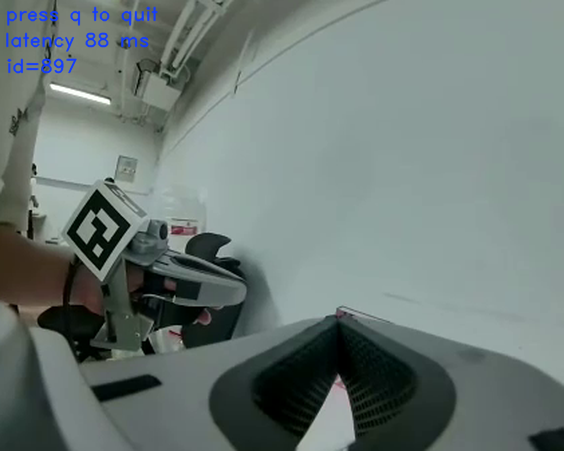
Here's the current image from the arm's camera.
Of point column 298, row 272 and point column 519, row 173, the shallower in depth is point column 519, row 173.
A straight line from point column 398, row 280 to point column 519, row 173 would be 36.7 centimetres long.
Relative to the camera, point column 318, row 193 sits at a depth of 64.0 centimetres.
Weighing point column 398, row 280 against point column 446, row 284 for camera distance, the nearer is point column 446, row 284.
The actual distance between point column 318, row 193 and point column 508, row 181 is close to 52.0 centimetres.
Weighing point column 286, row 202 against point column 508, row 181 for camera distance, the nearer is point column 508, row 181.
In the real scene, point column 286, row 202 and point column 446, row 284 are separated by 58.7 centimetres, point to point.
